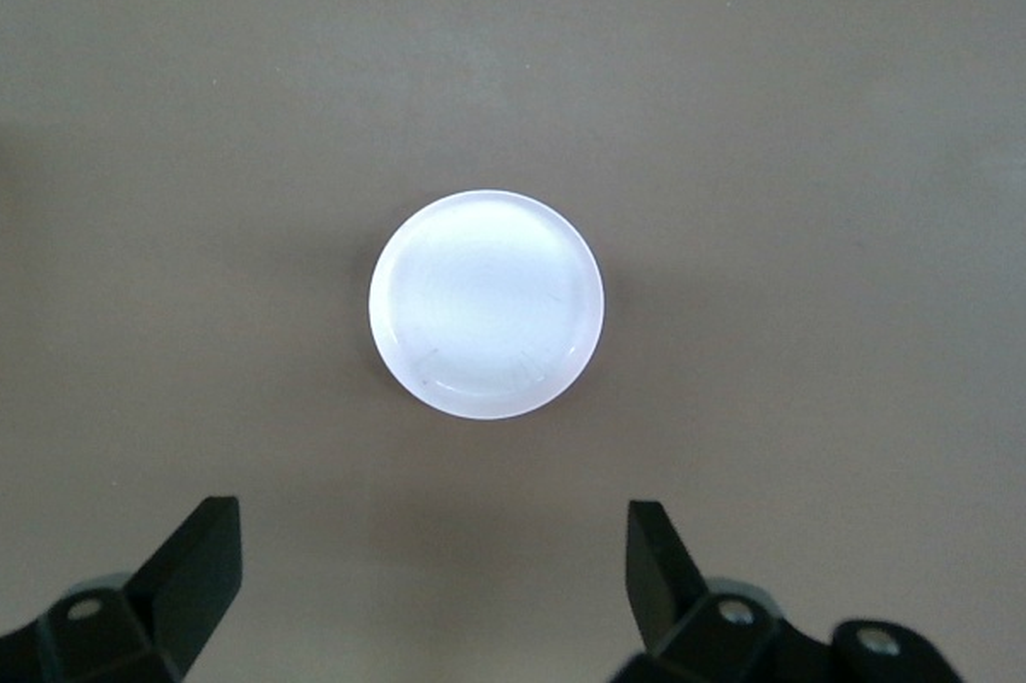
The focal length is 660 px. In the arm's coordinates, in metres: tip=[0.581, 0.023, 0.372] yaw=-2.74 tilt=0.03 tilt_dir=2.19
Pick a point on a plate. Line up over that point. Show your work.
Plate: pixel (485, 289)
Where the gripper would land: (462, 283)
Gap right in the picture ≈ 0.019 m
Gap up in the picture ≈ -0.005 m
Picture right, in the arm's axes = (cos(yaw), sin(yaw)) = (cos(-2.74), sin(-2.74)) = (-0.920, -0.391)
Picture up, in the arm's axes = (-sin(yaw), cos(yaw)) = (0.391, -0.920)
Move = gap right × picture right + gap up × picture up = 0.019 × (-0.920, -0.391) + (-0.005) × (0.391, -0.920) = (-0.019, -0.003) m
Goal = tip + move = (0.581, 0.023) + (-0.019, -0.003) = (0.562, 0.020) m
Length of the move = √((-0.019)² + (-0.003)²) = 0.019 m
Lined up to begin with (within 0.02 m)? 0.019 < 0.02, so yes
